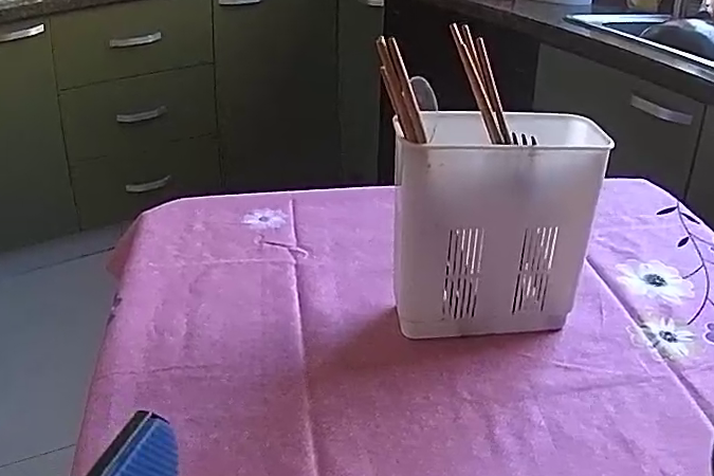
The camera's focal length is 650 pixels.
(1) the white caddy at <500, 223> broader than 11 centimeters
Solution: yes
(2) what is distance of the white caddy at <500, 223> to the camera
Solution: 44.2 centimeters
